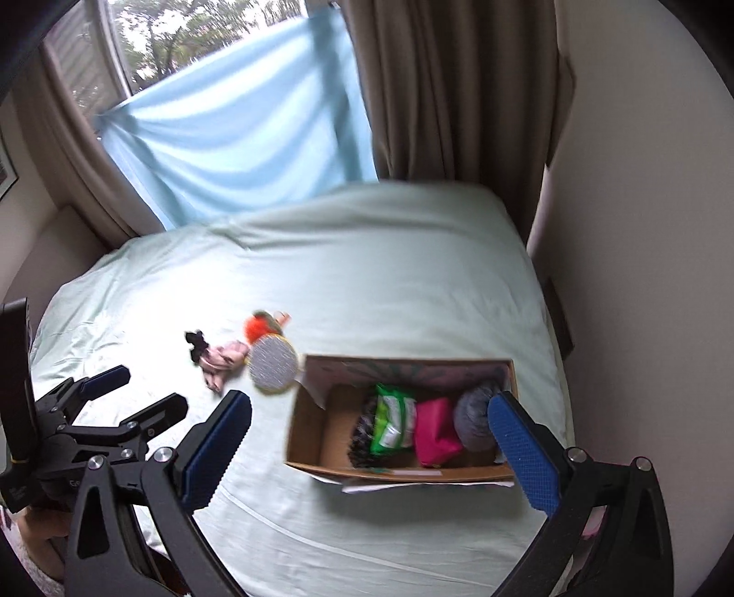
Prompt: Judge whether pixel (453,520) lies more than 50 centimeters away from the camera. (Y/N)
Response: N

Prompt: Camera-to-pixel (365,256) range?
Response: The z-distance from the camera to pixel (365,256) is 58.9 centimeters.

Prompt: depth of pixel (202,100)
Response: From the lens, pixel (202,100) is about 62.1 centimeters away.

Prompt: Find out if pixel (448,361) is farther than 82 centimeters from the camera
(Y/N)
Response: N

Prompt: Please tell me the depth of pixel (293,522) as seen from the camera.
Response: The estimated depth of pixel (293,522) from the camera is 32.2 centimeters.

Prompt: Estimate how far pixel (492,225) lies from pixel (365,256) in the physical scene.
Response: The segment joining pixel (365,256) and pixel (492,225) has a length of 30.3 centimeters.

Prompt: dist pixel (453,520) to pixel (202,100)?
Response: A straight line from pixel (453,520) to pixel (202,100) would be 124.8 centimeters long.

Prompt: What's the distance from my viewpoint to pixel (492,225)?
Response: The camera is separated from pixel (492,225) by 58.4 centimeters.

